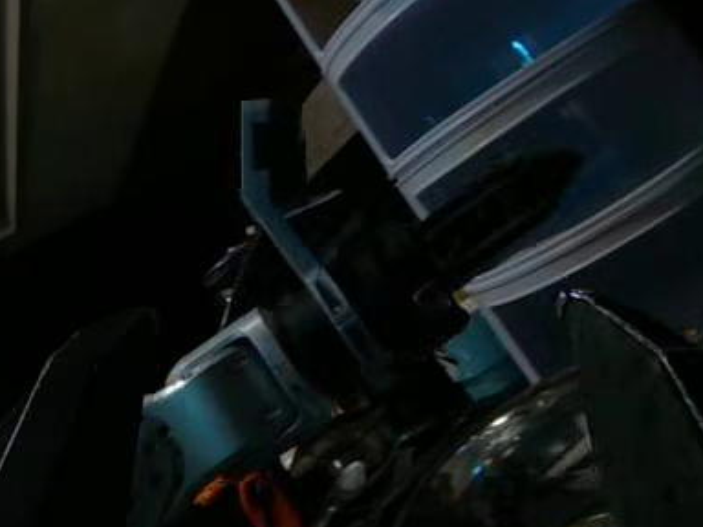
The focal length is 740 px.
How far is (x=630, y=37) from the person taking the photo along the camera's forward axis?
0.483m

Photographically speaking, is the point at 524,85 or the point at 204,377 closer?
the point at 204,377

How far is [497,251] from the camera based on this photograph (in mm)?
323

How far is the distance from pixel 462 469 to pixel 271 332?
100 mm

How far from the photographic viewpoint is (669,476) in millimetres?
82

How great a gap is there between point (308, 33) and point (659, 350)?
1.715ft

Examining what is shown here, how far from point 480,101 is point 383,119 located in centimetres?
8.5

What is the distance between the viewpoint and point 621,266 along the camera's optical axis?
0.496 metres

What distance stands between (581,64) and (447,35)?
3.65 inches

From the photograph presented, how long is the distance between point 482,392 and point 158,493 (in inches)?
18.07

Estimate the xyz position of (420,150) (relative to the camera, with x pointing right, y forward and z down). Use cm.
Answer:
(5.1, 54.1, -8.4)

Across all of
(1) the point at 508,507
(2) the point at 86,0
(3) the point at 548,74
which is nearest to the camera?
(1) the point at 508,507

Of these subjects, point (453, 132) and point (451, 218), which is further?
point (453, 132)

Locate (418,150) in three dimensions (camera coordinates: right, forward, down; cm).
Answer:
(4.9, 54.2, -8.5)

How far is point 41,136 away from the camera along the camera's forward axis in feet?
3.275

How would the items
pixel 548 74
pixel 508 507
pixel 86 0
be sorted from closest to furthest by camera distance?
pixel 508 507 < pixel 548 74 < pixel 86 0

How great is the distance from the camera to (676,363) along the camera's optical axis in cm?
8.2

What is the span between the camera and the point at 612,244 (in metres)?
0.484

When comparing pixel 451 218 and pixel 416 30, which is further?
pixel 416 30

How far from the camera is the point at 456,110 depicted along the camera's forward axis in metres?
0.533

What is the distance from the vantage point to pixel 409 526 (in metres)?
0.307

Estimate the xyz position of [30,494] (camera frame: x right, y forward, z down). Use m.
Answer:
(-0.030, 0.067, 0.021)

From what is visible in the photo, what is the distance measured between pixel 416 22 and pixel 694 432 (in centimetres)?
46.1
